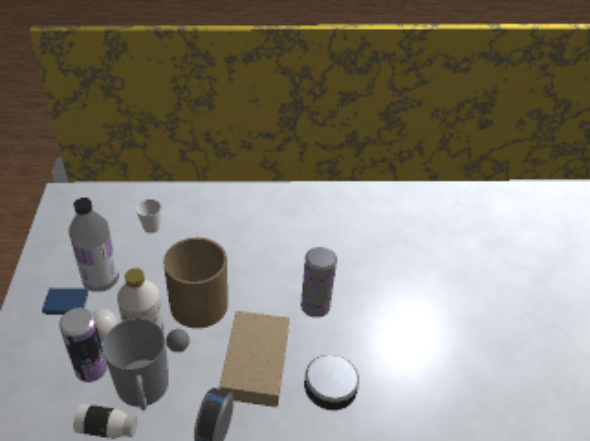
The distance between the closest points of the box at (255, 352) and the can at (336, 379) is 0.037 m.
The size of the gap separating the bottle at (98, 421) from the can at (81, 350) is 0.052 m.
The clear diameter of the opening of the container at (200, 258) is 0.098 m.
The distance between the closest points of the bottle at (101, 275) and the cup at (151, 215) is 0.100 m.
